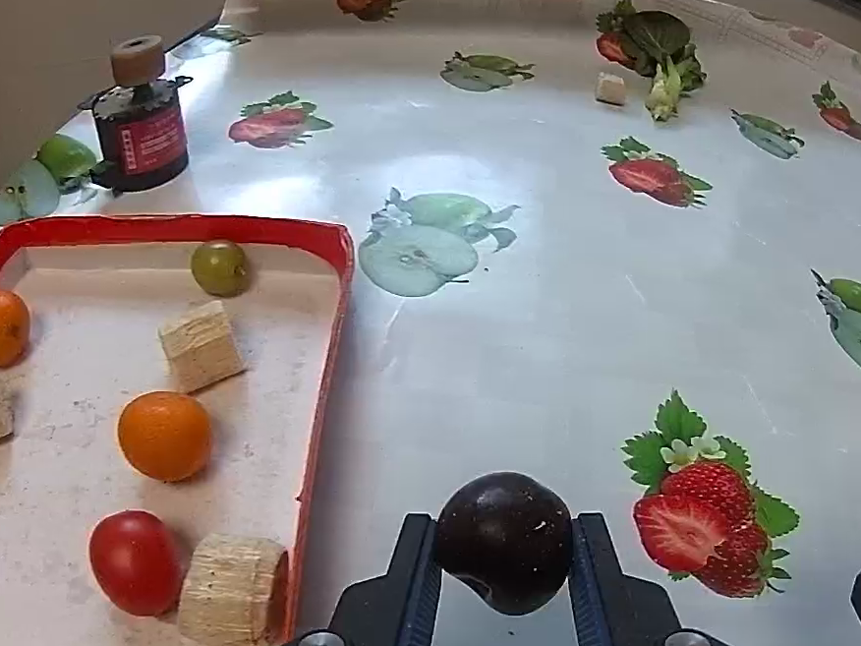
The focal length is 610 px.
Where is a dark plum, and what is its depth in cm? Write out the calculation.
Position in the image: (503, 543)
Edges: (471, 588), (546, 488)
Apparent size = √((546 - 471)² + (588 - 488)²) = 125 px
Actual size ≈ 2.5 cm
Depth = focal length × actual size / apparent size = 610 × 2.5 / 125 = 12.2 cm
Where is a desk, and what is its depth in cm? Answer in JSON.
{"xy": [582, 341], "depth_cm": 27.8}
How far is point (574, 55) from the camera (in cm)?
53.4
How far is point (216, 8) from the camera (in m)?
1.126
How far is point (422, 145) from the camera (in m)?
0.378
